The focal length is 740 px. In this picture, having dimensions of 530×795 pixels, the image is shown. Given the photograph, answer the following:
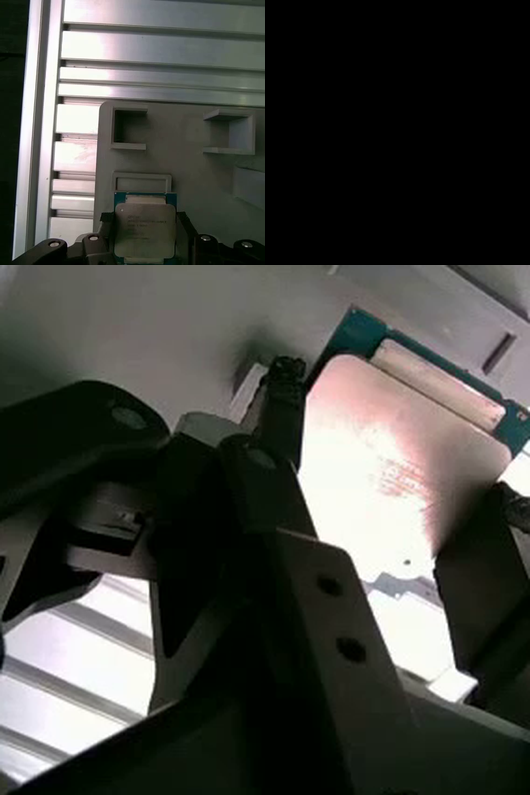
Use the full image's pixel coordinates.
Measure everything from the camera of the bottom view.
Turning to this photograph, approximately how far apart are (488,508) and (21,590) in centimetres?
9.0

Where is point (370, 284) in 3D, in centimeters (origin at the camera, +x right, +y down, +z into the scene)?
(2.7, -6.2, 18.5)

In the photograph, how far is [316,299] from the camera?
199 millimetres

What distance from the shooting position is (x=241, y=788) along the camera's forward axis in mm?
69

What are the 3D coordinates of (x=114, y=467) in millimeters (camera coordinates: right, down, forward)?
(-20, -9, 104)

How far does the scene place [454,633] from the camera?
145 millimetres

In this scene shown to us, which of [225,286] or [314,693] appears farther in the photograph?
[225,286]

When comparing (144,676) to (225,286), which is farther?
(144,676)

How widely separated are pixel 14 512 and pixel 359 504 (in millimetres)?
80

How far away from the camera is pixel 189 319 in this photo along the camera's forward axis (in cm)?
20.6

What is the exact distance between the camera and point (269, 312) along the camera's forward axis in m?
0.202

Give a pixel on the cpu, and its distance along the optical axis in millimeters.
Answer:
[394, 472], 148 millimeters

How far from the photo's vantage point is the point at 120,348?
0.213 m

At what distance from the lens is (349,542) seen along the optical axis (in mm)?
156

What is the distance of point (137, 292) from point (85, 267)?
1.5cm

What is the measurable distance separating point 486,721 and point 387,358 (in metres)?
0.073

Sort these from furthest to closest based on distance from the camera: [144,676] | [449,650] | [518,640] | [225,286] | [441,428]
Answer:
[144,676], [449,650], [225,286], [441,428], [518,640]

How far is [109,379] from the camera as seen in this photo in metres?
0.219
